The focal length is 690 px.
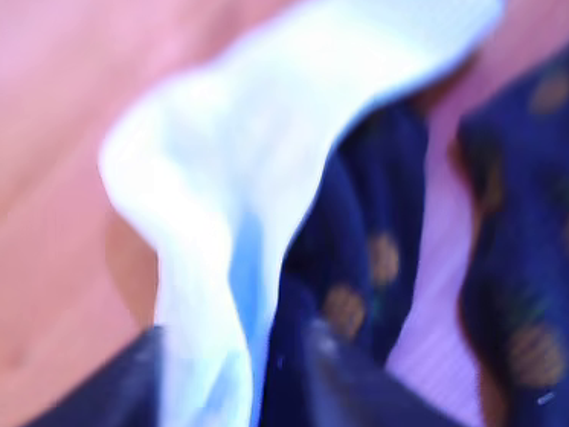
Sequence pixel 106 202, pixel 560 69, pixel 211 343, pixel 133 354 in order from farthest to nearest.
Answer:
pixel 106 202
pixel 560 69
pixel 211 343
pixel 133 354

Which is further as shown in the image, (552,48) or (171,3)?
(171,3)

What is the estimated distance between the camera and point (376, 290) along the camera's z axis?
0.195 meters

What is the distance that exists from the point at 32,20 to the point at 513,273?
22.9 centimetres

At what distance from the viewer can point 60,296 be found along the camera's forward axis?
232 mm

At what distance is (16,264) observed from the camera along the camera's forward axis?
24.0 cm

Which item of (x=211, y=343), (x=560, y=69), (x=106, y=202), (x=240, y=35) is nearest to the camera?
(x=211, y=343)

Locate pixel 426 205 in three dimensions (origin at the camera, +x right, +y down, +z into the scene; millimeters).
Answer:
(46, -3, 232)

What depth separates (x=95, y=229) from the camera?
0.243 metres

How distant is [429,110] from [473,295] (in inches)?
2.90

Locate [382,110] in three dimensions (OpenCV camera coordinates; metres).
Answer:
(0.031, -0.033, 0.222)

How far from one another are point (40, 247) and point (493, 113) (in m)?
0.161

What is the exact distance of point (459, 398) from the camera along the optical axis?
7.97 inches

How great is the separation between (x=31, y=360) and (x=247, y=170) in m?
0.096

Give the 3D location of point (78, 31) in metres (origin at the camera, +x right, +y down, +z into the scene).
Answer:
(-0.090, -0.080, 0.293)

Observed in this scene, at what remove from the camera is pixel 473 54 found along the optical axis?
0.853 ft

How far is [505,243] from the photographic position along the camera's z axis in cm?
19.9

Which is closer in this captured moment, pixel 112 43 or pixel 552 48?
pixel 552 48

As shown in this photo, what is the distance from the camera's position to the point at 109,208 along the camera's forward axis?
0.810ft

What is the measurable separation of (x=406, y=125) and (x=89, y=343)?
0.124 meters

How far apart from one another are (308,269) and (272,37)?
89mm

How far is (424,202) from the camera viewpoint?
0.764 ft

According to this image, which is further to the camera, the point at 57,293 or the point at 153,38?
the point at 153,38
